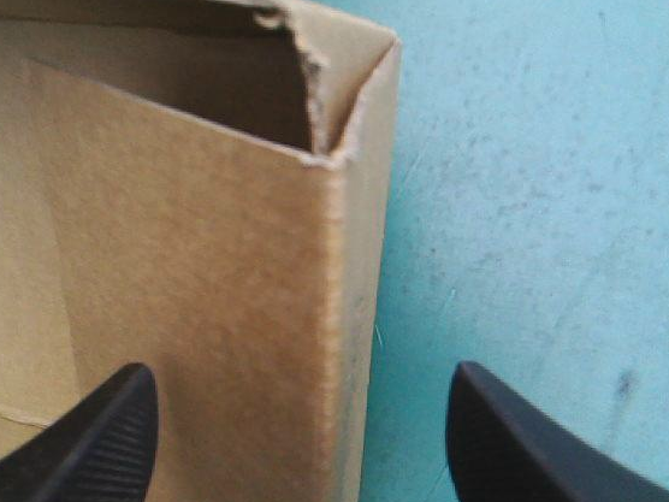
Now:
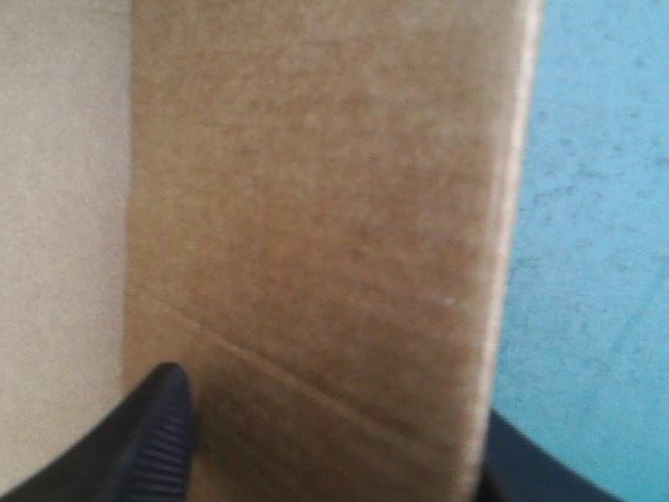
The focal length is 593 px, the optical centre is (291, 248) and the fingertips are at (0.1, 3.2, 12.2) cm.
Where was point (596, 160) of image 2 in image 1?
[543, 184]
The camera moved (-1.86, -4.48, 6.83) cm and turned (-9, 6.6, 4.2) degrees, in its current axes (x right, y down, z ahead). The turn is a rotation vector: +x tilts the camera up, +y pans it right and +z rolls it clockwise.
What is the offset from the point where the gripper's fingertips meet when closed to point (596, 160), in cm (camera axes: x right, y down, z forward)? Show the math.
Same point in image 1: (543, 184)
Lens distortion: small
With the camera's turn undone = (543, 184) rotated by (9, -6.6, -4.2) degrees = (464, 76)
Parallax in x = 464 - 596 = -132 px
Pixels from centre = 464 - 291 = 173 px
Depth = (focal length × move right - pixels from centre × move ahead) / parallax = (593 × (-1.86) - 173 × 6.83) / (-132) = (-1102.98 - 1181.59) / (-132) = -2284.57 / (-132) = 17.3 cm
Right of the camera = (x - centre x) × depth / focal length = (596 - 291) × 17.3 / 593 = 8.9 cm
Down from the camera = (y - centre y) × depth / focal length = (160 - 248) × 17.3 / 593 = -2.6 cm
From the fingertips = (right, down, depth) - fingertips = (8.9, -2.6, 17.3) - (0.1, 3.2, 12.2) = (8.8, -5.8, 5.1) cm
Would the fingertips close on that exact spot? no
